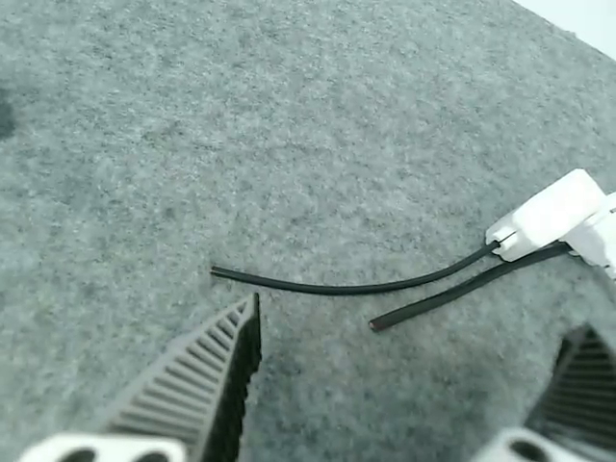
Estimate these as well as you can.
deeper object, pixel (370, 440) vs the grey carpet at (242, 144): grey carpet at (242, 144)
pixel (154, 243)-to-pixel (531, 23) depth gap (mm): 170
pixel (504, 232) depth from viewpoint (mm): 195
estimated depth of pixel (491, 434) (mm): 169
